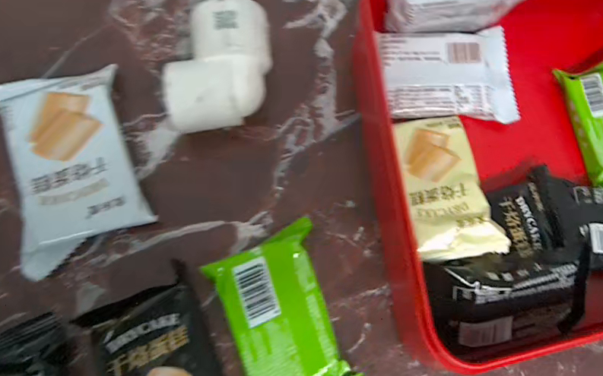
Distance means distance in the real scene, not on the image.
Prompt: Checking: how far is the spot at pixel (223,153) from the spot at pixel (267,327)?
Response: around 8.8 centimetres

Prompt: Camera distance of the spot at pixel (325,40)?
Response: around 30.3 centimetres

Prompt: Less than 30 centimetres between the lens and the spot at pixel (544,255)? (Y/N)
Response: Y

